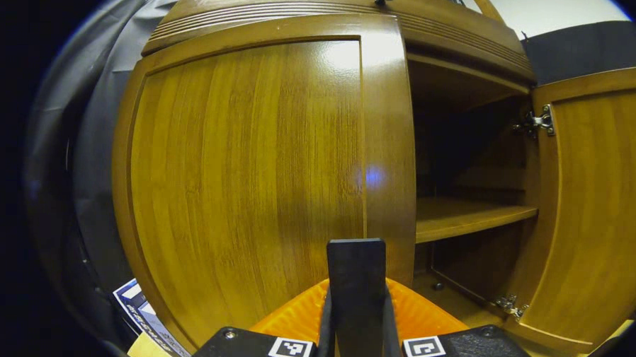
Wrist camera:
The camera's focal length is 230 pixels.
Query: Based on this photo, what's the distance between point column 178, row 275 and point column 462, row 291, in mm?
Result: 534
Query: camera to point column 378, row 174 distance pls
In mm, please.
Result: 138
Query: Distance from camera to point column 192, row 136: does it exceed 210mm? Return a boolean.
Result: False
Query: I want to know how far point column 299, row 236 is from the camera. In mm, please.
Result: 145
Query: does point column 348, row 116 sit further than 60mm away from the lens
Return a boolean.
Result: True
